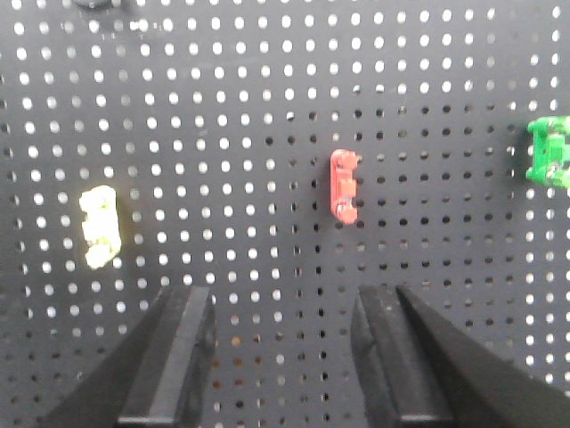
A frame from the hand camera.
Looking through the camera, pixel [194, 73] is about 0.315 metres away.
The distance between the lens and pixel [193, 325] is 0.098 metres.
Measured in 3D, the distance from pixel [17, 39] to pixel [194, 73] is 0.120 metres.
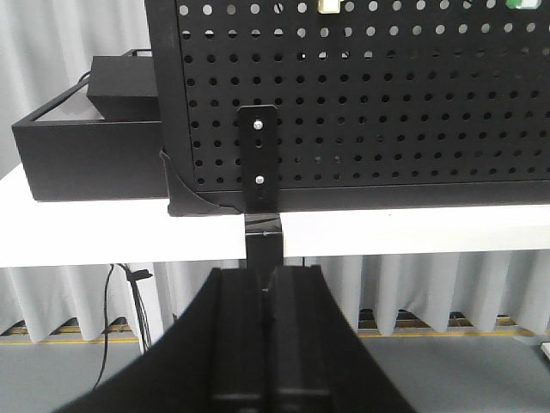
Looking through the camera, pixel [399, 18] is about 0.293 metres away.
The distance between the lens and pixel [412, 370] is 1.257 metres.
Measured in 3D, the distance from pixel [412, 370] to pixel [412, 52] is 1.190 metres.
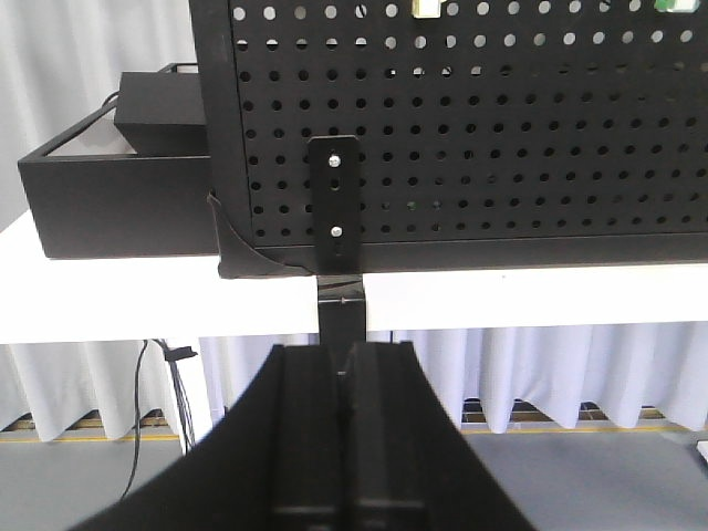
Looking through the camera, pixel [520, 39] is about 0.297 metres away.
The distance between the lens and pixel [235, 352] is 1.258 metres.
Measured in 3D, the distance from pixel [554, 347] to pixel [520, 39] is 1.120 metres.
